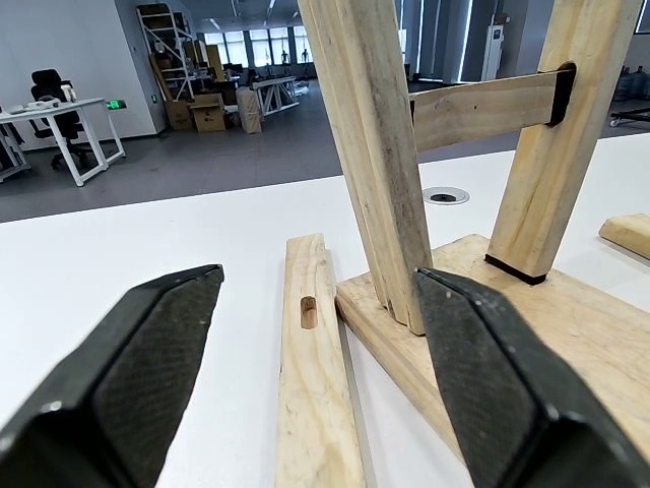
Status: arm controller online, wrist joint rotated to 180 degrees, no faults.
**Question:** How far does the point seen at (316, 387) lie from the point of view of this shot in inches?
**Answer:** 6.0

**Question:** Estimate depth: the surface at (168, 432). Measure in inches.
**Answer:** 2.7

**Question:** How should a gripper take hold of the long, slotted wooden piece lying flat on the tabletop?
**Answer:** Grip it across its narrow width

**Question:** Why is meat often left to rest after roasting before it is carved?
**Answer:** Resting lets the juices settle back through the meat, so less is lost when it is cut.

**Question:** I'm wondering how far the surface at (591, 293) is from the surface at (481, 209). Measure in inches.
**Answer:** 7.1

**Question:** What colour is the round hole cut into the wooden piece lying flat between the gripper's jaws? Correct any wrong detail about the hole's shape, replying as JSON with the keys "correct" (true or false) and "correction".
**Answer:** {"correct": false, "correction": "The hole is an elongated slot with rounded ends, not round."}

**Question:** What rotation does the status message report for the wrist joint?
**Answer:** The wrist joint is reported as rotated to 180 degrees.

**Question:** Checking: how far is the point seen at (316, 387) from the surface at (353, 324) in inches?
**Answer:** 2.3

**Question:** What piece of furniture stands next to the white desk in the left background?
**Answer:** A black office chair

